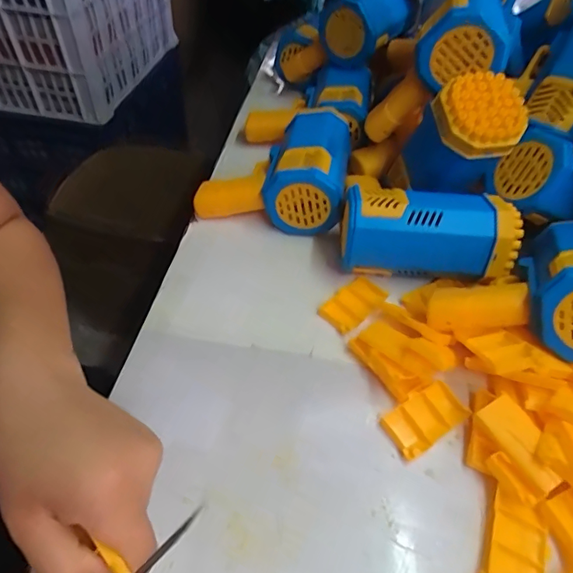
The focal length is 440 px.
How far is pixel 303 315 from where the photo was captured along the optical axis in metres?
0.397

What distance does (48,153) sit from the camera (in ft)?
4.170

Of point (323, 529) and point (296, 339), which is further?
point (296, 339)

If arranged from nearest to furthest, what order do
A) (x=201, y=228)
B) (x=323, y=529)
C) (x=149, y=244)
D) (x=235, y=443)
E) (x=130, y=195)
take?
(x=323, y=529) → (x=235, y=443) → (x=201, y=228) → (x=149, y=244) → (x=130, y=195)

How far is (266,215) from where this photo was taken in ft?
1.532

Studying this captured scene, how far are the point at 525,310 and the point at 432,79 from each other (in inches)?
9.49

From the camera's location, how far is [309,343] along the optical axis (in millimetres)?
382

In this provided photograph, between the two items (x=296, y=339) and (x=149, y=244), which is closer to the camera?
(x=296, y=339)

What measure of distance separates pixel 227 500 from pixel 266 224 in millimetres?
275

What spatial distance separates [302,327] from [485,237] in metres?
0.176

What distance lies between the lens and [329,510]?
291 millimetres

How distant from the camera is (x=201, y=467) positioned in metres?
0.304

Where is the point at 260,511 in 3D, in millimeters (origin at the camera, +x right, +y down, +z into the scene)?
(-17, 149, 289)

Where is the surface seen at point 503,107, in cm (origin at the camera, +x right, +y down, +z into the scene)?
(18.6, -15.3, 37.4)

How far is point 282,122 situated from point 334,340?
316 mm

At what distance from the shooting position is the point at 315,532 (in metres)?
0.282

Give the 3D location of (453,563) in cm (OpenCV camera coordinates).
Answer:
(10.4, 17.4, 27.4)

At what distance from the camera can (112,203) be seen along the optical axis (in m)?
1.032

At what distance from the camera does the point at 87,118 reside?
1099 millimetres

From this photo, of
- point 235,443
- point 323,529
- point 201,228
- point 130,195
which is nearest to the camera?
point 323,529

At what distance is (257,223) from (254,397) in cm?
20.0

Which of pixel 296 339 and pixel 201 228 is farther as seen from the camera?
pixel 201 228

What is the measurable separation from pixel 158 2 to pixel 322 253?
1.271m
